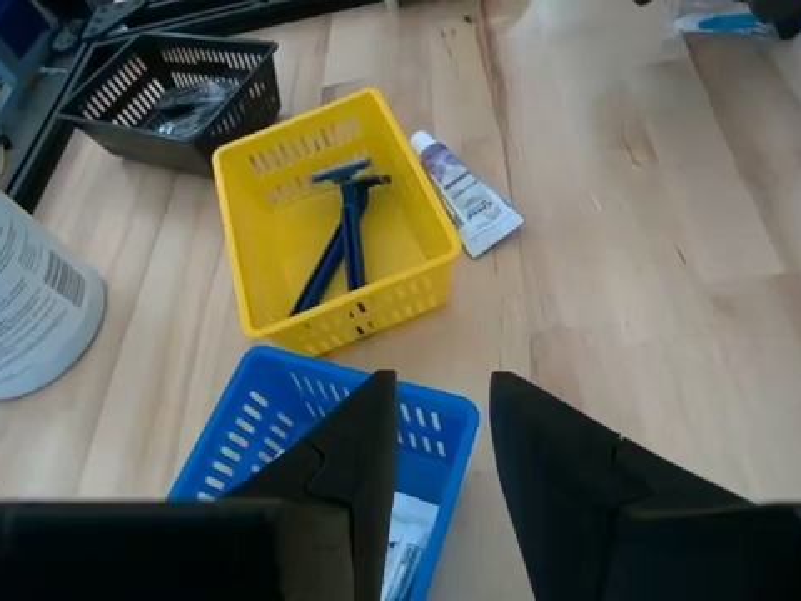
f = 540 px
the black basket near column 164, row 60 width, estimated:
16.6 cm
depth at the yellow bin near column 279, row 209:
37.4 cm
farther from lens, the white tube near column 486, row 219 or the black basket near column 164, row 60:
the black basket
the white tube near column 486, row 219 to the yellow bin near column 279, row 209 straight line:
14.4 cm
